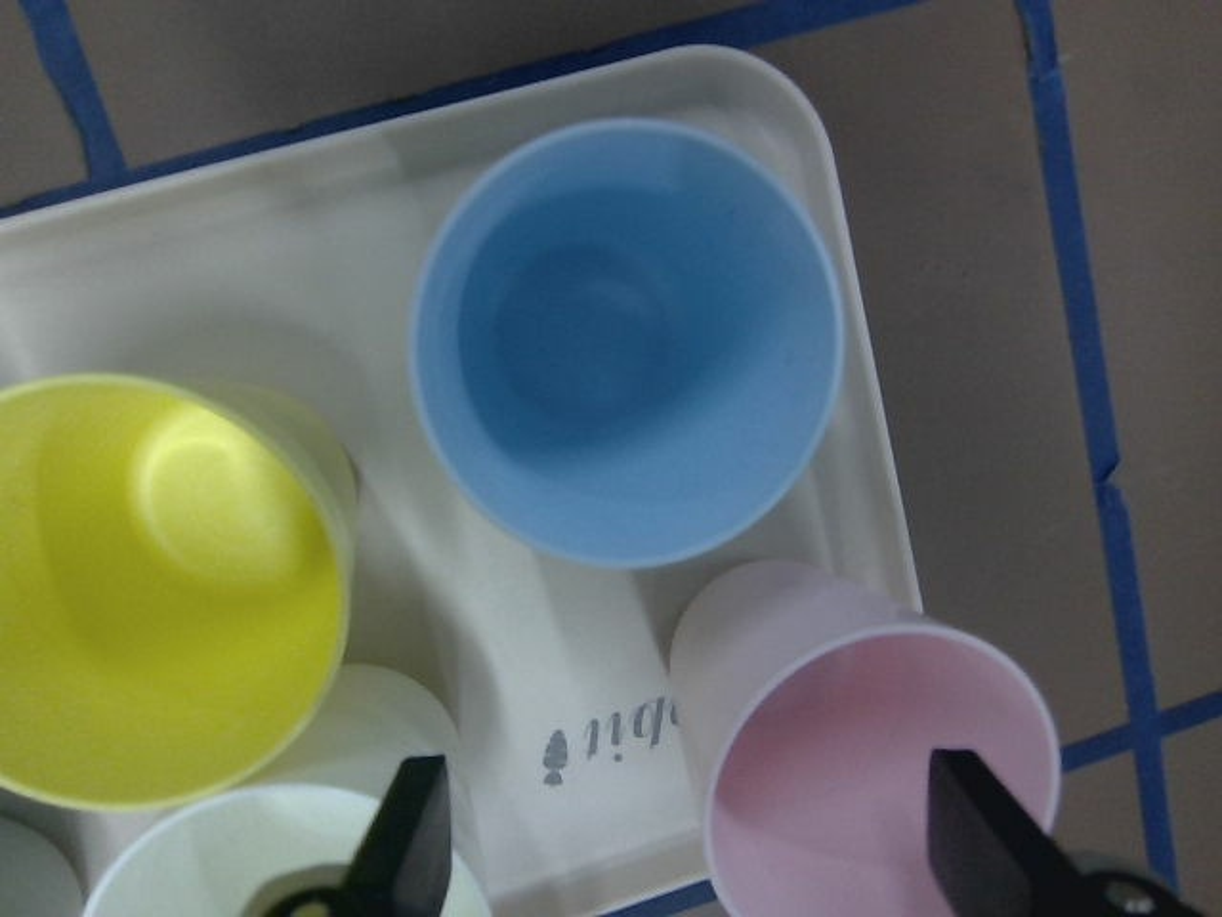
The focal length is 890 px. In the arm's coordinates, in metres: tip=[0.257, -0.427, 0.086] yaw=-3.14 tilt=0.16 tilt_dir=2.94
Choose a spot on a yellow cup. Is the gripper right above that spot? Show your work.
Yellow cup: at (163, 595)
Where the gripper would land: (612, 621)
Gap right in the picture ≈ -0.110 m
Gap up in the picture ≈ 0.021 m
Picture right, in the arm's axes = (cos(yaw), sin(yaw)) = (cos(-3.14), sin(-3.14)) = (-1.000, -0.002)
Picture up, in the arm's axes = (-sin(yaw), cos(yaw)) = (0.002, -1.000)
Move = gap right × picture right + gap up × picture up = -0.110 × (-1.000, -0.002) + 0.021 × (0.002, -1.000) = (0.110, -0.021) m
Goal = tip + move = (0.257, -0.427) + (0.110, -0.021) = (0.367, -0.448) m
Distance to move = √(0.110² + (-0.021)²) = 0.112 m
Lined up (within 0.02 m)? 0.112 ≥ 0.02, so no
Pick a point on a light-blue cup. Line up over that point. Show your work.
Light-blue cup: at (631, 344)
Where the gripper would land: (612, 621)
Gap right in the picture ≈ 0.005 m
Gap up in the picture ≈ 0.077 m
Picture right, in the arm's axes = (cos(yaw), sin(yaw)) = (cos(-3.14), sin(-3.14)) = (-1.000, -0.002)
Picture up, in the arm's axes = (-sin(yaw), cos(yaw)) = (0.002, -1.000)
Move = gap right × picture right + gap up × picture up = 0.005 × (-1.000, -0.002) + 0.077 × (0.002, -1.000) = (-0.005, -0.077) m
Goal = tip + move = (0.257, -0.427) + (-0.005, -0.077) = (0.252, -0.504) m
Distance to move = √((-0.005)² + (-0.077)²) = 0.077 m
Lined up before moving (within 0.02 m)? 0.077 ≥ 0.02, so no
